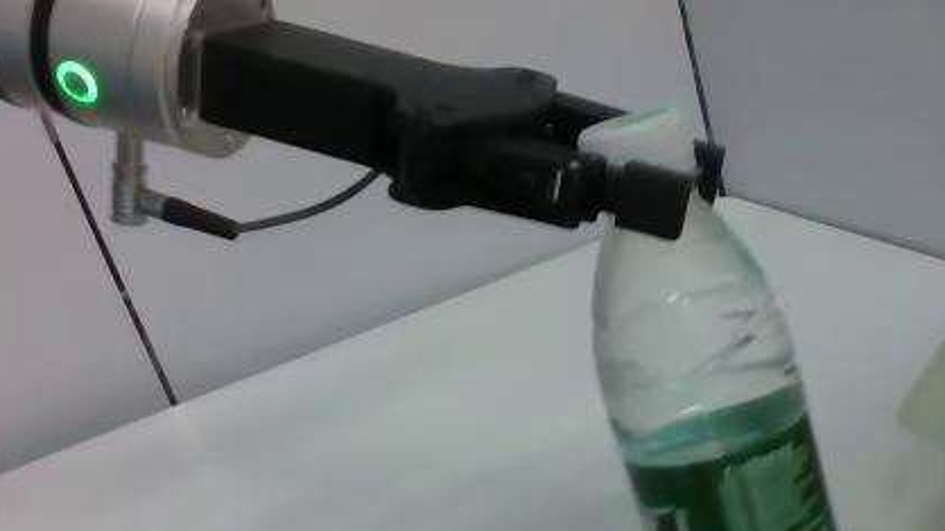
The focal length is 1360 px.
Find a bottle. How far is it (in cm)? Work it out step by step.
Position in the image: (692, 337)
Opposite edges: (631, 478), (813, 434)
Apparent span = √((813 - 631)² + (478 - 434)²) = 187 px
Real span ≈ 6.1 cm
Depth = focal length · real span / apparent span = 1360 · 6.1 / 187 = 44.4 cm
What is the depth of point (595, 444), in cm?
67.5
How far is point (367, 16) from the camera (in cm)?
84.2
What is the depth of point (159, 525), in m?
0.705
